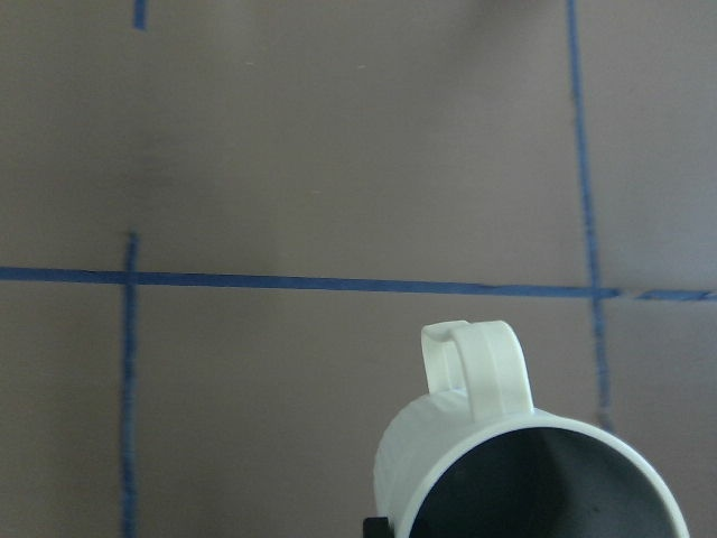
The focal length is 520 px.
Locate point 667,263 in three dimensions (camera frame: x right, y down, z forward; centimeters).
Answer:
(29.2, -0.8, 49.4)

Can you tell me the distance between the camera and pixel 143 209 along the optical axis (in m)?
0.415

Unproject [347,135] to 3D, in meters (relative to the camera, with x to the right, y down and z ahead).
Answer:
(-0.010, -0.119, 0.453)

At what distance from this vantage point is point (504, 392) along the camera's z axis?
7.25 inches

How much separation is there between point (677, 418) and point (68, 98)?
0.593m

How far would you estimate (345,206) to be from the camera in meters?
0.445

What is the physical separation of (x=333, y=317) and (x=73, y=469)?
223 mm

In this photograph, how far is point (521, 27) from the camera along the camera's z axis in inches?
19.49

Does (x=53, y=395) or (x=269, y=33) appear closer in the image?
(x=53, y=395)

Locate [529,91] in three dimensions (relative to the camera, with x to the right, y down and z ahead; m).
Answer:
(0.160, -0.169, 0.489)

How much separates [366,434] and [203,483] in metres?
0.132

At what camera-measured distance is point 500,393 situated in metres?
0.184

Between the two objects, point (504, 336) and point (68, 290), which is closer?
point (504, 336)

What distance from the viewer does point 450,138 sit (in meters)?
0.469

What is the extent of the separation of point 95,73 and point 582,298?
18.01 inches

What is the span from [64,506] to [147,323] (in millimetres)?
143

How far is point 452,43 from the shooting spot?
18.91 inches

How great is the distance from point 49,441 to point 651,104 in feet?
1.986

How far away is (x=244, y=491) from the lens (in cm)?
40.4

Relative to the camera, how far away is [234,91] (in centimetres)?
43.9

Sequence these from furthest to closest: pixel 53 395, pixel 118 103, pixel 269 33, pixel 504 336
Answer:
pixel 269 33 > pixel 118 103 > pixel 53 395 > pixel 504 336

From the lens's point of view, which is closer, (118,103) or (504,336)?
(504,336)

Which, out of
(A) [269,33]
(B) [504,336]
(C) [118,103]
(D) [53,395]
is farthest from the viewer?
(A) [269,33]
